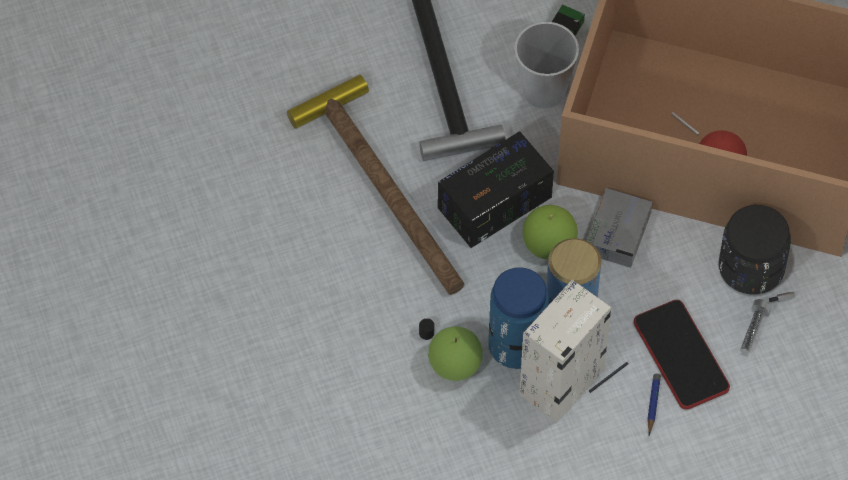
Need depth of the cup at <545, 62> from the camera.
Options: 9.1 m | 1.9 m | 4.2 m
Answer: 4.2 m
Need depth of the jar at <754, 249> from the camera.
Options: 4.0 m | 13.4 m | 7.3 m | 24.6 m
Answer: 4.0 m
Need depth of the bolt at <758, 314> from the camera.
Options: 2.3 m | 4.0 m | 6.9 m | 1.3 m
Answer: 4.0 m
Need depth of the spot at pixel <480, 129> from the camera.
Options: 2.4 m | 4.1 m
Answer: 4.1 m
